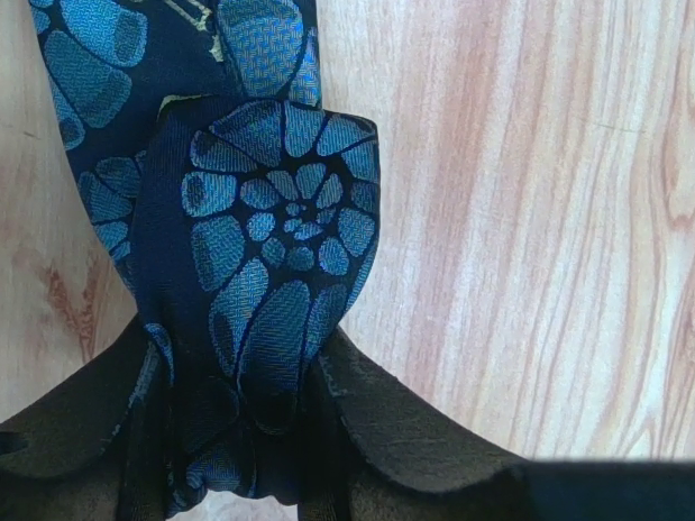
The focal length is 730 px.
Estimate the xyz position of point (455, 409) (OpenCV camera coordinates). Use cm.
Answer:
(2.3, 3.3, 17.2)

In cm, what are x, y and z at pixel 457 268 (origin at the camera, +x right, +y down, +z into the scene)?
(2.3, 0.2, 16.3)

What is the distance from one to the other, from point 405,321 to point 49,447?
0.102 m

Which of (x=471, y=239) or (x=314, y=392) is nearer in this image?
(x=314, y=392)

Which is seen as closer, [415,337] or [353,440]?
[353,440]

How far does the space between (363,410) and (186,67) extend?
0.247 ft

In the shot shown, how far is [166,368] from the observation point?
10.8 centimetres

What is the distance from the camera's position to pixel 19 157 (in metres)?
0.139

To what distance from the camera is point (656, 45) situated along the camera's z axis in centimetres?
15.9

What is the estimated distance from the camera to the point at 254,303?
113 millimetres

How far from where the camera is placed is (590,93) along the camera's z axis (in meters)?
0.159

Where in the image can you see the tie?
(272, 228)

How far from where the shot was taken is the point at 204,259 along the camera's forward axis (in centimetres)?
11.0

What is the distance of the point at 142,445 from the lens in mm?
84

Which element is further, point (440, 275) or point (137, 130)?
point (440, 275)

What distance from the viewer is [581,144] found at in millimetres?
161

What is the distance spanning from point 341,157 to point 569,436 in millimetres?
98

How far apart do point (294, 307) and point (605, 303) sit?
0.284ft
